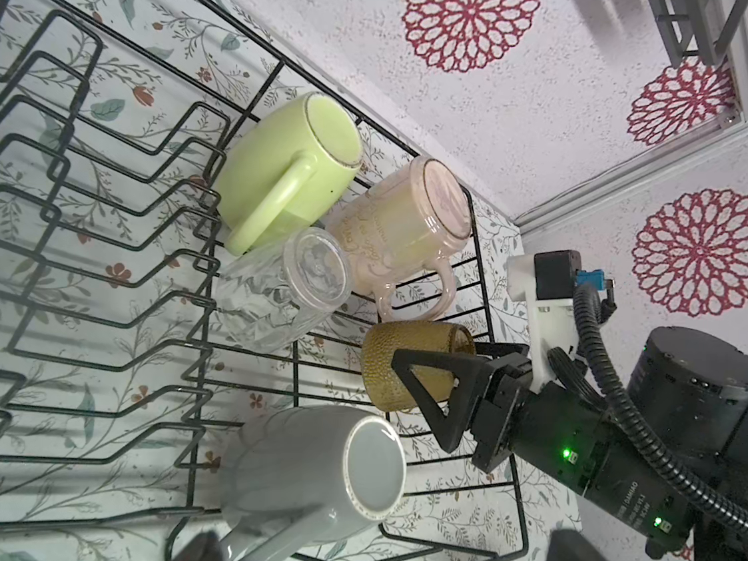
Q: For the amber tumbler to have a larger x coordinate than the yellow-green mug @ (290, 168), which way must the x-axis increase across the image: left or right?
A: Right.
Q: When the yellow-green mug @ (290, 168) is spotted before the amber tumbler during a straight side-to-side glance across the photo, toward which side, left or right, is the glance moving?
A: Right.
